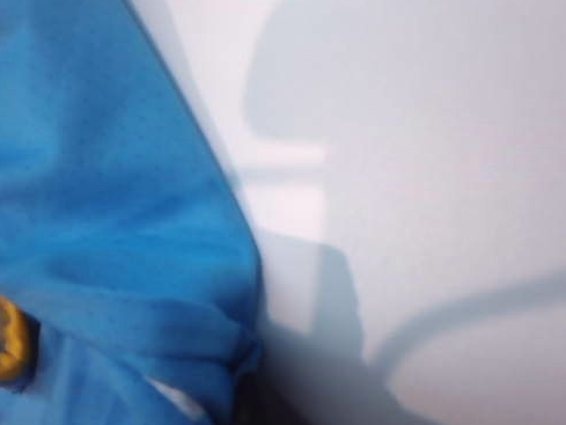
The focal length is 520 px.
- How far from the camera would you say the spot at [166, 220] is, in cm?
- 12.2 centimeters.
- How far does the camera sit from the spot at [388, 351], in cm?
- 9.9 centimeters.
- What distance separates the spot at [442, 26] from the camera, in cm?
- 8.5 centimeters.
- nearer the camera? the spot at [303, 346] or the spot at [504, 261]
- The spot at [504, 261].
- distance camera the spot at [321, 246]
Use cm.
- 10.6 centimeters.
